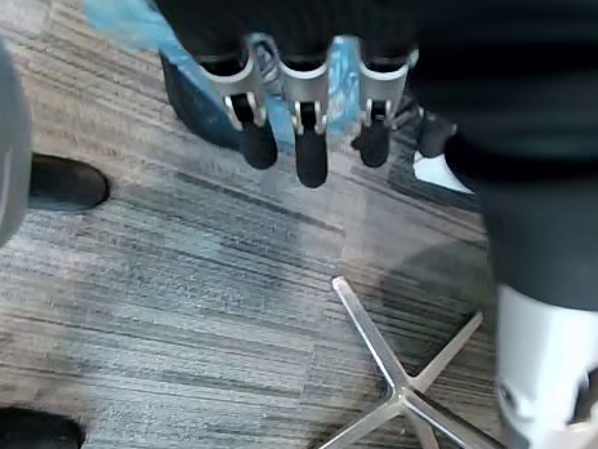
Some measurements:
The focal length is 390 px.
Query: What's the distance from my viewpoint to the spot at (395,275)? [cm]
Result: Approx. 67.5 cm.
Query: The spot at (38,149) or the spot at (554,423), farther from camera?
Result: The spot at (38,149).
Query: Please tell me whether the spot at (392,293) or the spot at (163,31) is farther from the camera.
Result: The spot at (392,293).
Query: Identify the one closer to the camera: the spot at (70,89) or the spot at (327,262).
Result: The spot at (70,89).
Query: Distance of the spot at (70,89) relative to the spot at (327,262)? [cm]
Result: Approx. 41.4 cm.
